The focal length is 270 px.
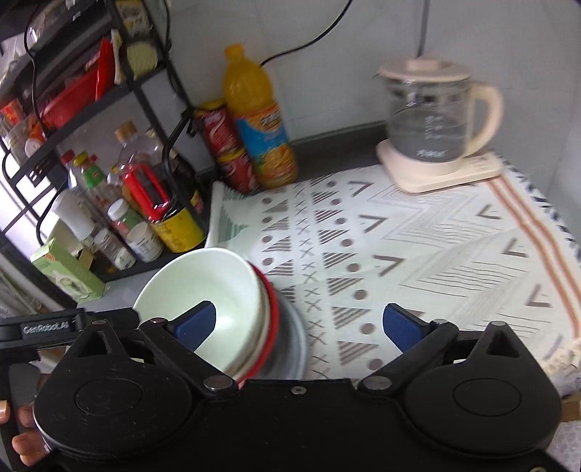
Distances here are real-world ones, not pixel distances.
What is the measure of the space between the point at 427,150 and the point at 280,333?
0.335 meters

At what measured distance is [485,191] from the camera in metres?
0.384

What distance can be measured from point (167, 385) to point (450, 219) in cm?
41.6

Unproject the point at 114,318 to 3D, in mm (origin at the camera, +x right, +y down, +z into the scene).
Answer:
(-129, 56, 151)

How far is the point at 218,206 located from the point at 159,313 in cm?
23.3

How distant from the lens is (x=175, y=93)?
41.0cm

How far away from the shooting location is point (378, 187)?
0.445 metres

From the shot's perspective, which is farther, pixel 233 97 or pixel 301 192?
pixel 301 192

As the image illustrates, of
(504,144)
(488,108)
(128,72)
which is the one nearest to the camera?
(128,72)

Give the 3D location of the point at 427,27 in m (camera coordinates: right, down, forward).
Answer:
(0.254, -0.416, 0.361)

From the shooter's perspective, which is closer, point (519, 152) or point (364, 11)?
point (364, 11)

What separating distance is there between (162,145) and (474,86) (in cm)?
49.2

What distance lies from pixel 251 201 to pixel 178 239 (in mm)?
158

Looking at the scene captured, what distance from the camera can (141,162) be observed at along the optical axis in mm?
338

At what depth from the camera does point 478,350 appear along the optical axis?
6.2 centimetres

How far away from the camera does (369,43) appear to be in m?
0.394

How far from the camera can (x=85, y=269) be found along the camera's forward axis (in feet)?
1.399

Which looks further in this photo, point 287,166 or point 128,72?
point 287,166

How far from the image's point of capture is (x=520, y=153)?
598 millimetres

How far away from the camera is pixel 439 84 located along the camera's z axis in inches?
11.42

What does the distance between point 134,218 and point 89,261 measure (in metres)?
0.207

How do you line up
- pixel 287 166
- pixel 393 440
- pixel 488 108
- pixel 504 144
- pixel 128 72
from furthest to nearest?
1. pixel 504 144
2. pixel 287 166
3. pixel 488 108
4. pixel 128 72
5. pixel 393 440

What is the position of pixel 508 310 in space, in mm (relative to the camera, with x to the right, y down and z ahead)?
(265, 89, 255)
